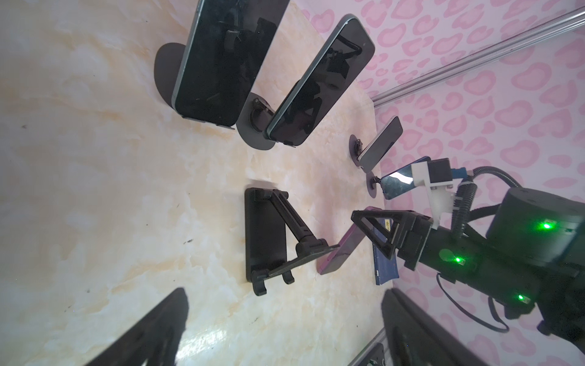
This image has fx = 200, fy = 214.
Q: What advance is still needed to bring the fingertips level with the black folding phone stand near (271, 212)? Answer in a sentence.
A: Along the tool axis, the black folding phone stand near (271, 212) sits beyond the tool tip by 18.6 centimeters.
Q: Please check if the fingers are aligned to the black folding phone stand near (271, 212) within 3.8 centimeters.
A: No.
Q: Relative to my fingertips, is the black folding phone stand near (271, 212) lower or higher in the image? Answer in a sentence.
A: The black folding phone stand near (271, 212) is higher in the image.
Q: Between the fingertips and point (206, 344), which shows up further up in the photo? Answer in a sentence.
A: In the photo, the fingertips appear further up.
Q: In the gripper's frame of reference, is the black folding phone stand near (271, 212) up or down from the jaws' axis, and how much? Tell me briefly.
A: The gripper should go 8.1 centimeters down.
